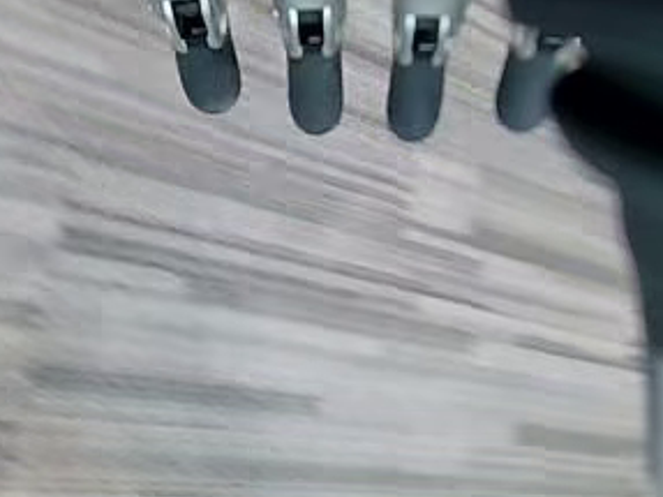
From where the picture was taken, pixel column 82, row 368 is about 611 mm away.
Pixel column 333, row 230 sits 736 mm from the camera.
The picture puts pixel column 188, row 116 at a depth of 655 mm.
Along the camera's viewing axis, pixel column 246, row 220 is 684 mm out.
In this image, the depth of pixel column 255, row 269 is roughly 691 mm.
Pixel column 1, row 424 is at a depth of 582 mm.
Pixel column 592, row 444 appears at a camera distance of 944 mm.
